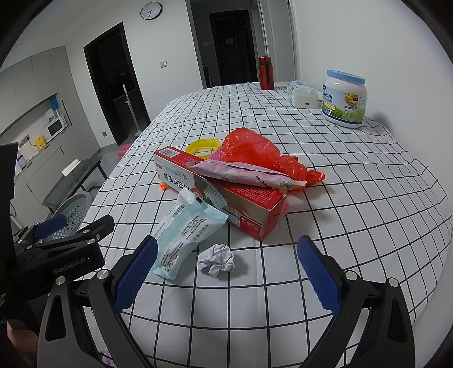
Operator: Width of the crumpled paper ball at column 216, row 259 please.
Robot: about 3.9 cm
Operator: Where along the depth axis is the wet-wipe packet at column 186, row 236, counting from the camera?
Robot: about 18.3 cm
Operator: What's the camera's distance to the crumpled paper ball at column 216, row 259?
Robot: about 16.8 cm
